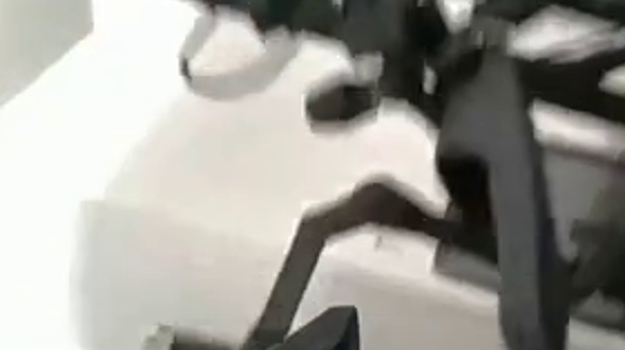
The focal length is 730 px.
how far away is the spot at (155,244) from the camera in this shot
No need to be exact.
Answer:
approx. 335 cm
Please identify which of the spot at (347,85) and the spot at (186,273) is nearest the camera.
Answer:
the spot at (347,85)
For the log: distance between the spot at (202,235) and the spot at (489,117)? No need to be exact.
Answer:
approx. 292 cm
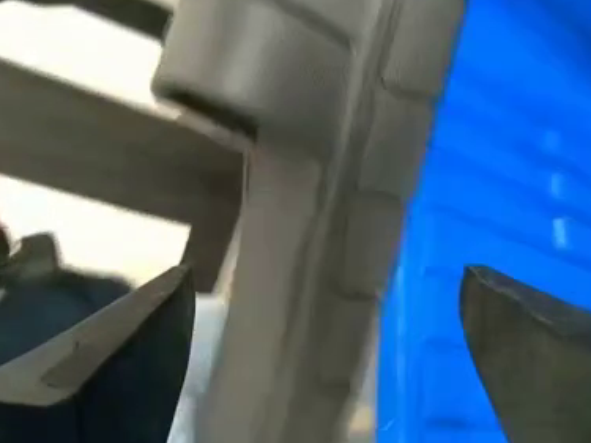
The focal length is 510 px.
how far away is the spot at (563,74) from the camera in this shot
No need to be exact.
Answer:
approx. 34 cm
Please identify which of the spot at (16,96) and the spot at (577,63) is nearest the camera.
Answer:
the spot at (577,63)
For the log: distance between the spot at (563,74) and the spot at (16,96)? No need to be exact.
Answer:
approx. 205 cm
